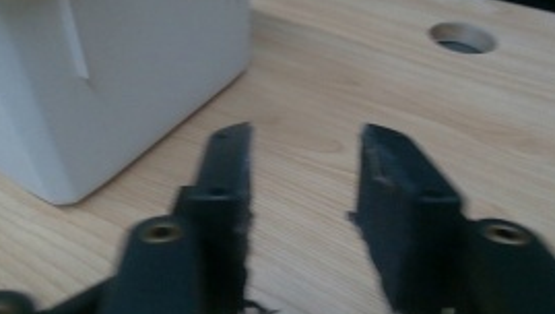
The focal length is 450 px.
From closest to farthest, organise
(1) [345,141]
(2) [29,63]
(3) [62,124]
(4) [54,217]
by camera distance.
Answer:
(2) [29,63] → (3) [62,124] → (4) [54,217] → (1) [345,141]

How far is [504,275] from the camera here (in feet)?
0.204

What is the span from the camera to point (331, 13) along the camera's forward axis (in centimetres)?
36.7

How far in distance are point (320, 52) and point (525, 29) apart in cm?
17.0

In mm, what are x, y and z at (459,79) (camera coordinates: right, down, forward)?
(121, -52, 301)

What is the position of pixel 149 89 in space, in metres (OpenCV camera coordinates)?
(-0.063, -0.033, 0.216)

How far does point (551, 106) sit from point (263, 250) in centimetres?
20.9

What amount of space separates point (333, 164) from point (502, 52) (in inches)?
7.13

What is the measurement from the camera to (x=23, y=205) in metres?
0.212

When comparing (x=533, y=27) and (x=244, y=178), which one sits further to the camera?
(x=533, y=27)

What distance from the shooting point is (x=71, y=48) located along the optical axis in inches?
6.55

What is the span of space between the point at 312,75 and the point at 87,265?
182mm

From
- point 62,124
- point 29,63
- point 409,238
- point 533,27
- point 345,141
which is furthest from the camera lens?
point 533,27

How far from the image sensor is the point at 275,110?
0.272 metres

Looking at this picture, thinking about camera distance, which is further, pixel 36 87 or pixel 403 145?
pixel 36 87

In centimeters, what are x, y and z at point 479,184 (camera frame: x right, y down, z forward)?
(10.3, 1.4, 23.2)

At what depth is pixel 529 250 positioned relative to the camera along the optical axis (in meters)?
0.068

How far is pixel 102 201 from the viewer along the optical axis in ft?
0.707

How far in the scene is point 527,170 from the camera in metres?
0.241

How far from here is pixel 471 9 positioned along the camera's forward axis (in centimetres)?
38.0

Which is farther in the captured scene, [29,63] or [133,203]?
[133,203]

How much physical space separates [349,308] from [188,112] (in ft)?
0.453

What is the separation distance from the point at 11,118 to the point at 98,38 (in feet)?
0.150
